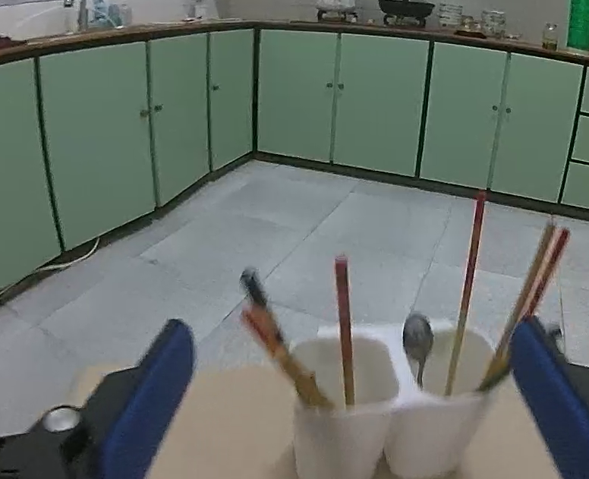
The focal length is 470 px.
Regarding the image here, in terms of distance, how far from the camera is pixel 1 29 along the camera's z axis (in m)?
1.51

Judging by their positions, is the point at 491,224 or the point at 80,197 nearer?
the point at 80,197

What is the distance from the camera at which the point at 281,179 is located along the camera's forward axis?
238.1 centimetres

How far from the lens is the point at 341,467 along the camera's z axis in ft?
1.07

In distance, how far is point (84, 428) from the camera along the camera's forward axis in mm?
85

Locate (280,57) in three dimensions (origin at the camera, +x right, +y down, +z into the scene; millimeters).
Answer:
(-89, -952, 2320)

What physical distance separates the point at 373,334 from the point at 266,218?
65.01 inches

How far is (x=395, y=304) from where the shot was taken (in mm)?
1428

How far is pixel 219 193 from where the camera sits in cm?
218.3

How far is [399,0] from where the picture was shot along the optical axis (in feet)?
6.80

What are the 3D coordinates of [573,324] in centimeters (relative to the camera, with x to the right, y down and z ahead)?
(88.1, 29.4, 128.5)

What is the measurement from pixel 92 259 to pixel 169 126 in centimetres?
65.2

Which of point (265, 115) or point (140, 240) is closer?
point (140, 240)

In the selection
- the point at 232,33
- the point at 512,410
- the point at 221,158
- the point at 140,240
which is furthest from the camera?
the point at 221,158

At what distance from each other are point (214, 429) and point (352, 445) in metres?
0.15

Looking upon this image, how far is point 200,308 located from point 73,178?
2.134 feet

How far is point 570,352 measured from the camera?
1172 millimetres

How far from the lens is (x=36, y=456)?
0.07 meters

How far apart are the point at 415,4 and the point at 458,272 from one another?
1.39 m

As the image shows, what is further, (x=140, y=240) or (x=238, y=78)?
(x=238, y=78)

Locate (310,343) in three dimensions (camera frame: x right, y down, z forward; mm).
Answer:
(11, 76, 336)

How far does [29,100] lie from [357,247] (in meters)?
1.28

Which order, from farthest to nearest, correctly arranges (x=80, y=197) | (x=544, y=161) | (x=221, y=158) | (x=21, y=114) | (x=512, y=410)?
1. (x=221, y=158)
2. (x=544, y=161)
3. (x=80, y=197)
4. (x=21, y=114)
5. (x=512, y=410)
